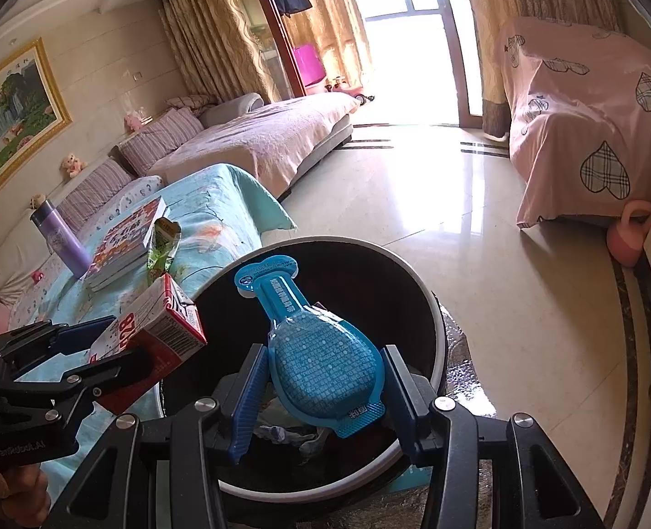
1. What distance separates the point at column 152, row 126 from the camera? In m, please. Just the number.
1.73
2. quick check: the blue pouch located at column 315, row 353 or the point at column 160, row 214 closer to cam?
blue pouch located at column 315, row 353
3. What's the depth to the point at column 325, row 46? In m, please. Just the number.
2.56
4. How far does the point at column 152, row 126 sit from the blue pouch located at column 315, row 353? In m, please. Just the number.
2.41
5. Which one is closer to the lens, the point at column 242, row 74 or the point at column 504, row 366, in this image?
point at column 504, row 366
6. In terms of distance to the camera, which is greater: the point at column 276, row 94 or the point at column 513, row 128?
point at column 276, row 94
